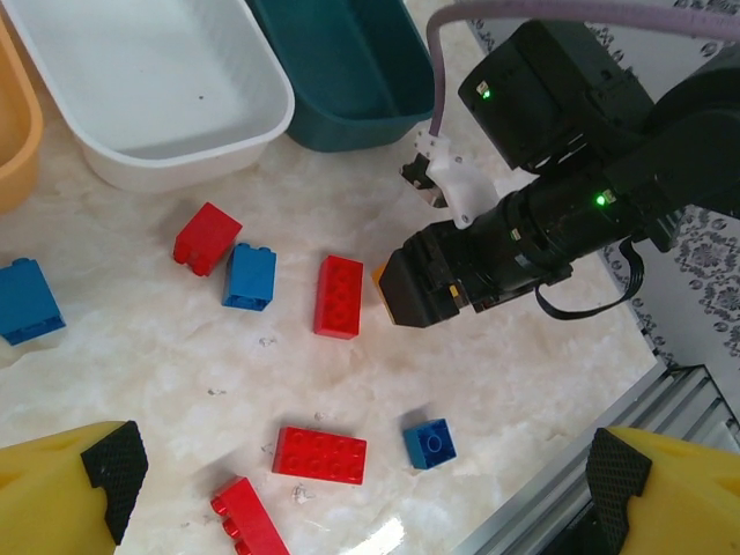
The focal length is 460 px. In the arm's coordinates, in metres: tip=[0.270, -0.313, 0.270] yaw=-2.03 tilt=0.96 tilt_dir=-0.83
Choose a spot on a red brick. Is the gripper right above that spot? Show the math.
Red brick: at (338, 296)
Where the gripper would land: (190, 466)
Offset right in the picture ≈ 0.092 m
Offset up in the picture ≈ 0.130 m
Picture right, in the arm's axes = (cos(yaw), sin(yaw)) = (cos(-2.03), sin(-2.03)) = (-0.443, -0.896)
Picture up, in the arm's axes = (-sin(yaw), cos(yaw)) = (0.896, -0.443)
Move = offset right · picture right + offset up · picture up = 0.092 · (-0.443, -0.896) + 0.130 · (0.896, -0.443) = (0.076, -0.140) m
Target = tip + move = (0.270, -0.313) + (0.076, -0.140) = (0.346, -0.453) m
Distance to move = √(0.076² + (-0.140)²) = 0.159 m
Lined up (within 0.02 m)? 0.159 ≥ 0.02, so no
